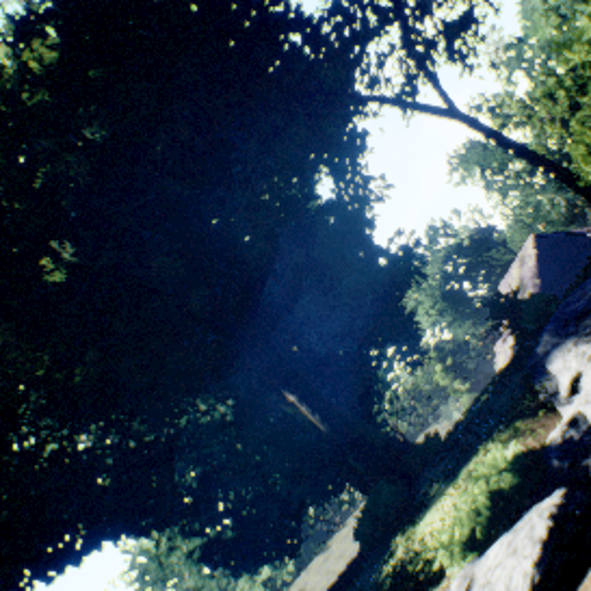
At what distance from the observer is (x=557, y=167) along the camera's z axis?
25.4 m

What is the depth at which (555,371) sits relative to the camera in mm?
16386

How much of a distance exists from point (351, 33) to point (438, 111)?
8.15m

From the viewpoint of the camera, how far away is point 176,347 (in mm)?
29691

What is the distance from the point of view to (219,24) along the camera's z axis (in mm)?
25428

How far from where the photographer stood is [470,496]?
1478cm

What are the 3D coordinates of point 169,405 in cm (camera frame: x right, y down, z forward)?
(-488, 428, 2830)

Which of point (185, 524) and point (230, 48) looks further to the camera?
point (185, 524)

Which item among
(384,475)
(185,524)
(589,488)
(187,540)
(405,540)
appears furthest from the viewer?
(185,524)

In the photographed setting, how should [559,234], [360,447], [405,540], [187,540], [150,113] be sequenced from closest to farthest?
1. [405,540]
2. [360,447]
3. [150,113]
4. [187,540]
5. [559,234]

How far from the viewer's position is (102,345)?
29.8m

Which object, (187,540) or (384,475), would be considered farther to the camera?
(187,540)

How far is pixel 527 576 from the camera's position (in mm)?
11854

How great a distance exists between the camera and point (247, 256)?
1287 inches

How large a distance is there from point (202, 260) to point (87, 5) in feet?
36.3

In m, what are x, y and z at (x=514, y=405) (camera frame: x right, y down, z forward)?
(5.77, 2.84, 17.95)

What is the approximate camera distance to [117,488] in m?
30.3

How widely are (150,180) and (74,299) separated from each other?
17.9ft

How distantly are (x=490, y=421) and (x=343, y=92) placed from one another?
17.5 metres

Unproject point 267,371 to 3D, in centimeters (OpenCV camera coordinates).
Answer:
(-101, 286, 2745)

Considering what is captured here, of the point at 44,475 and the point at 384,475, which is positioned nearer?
the point at 384,475

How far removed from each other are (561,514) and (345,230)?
2972cm

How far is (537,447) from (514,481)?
1.98 metres
